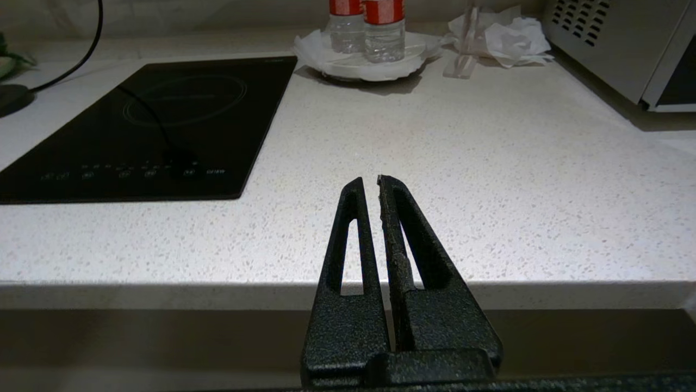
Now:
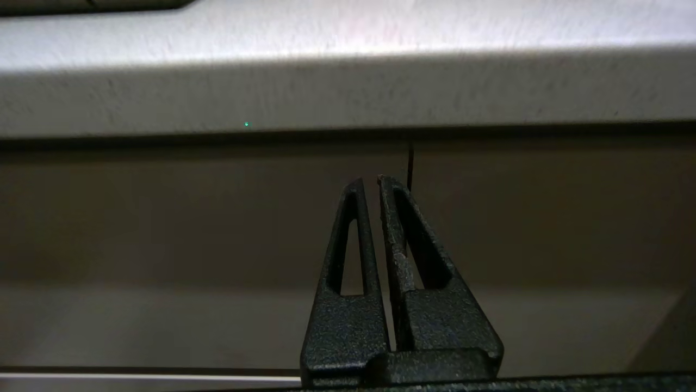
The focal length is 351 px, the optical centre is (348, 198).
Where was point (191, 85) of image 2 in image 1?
[260, 287]
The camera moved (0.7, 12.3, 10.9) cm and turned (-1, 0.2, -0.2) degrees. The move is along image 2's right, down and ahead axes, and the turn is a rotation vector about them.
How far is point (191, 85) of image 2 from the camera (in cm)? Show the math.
In image 1: (260, 287)
Lens distortion: small
Corrected for the turn = (260, 287) rotated by (1, -0.2, 0.2) degrees = (259, 280)
Disparity in y = 280 − 85 = 195 px
Pixels from centre = 280 − 198 = 82 px
Depth = (focal length × move down − pixels from centre × move ahead) / disparity = (351 × 12.3 − 82 × 10.9) / 195 = (4317.3 − 893.8) / 195 = 3423.5 / 195 = 17.6 cm
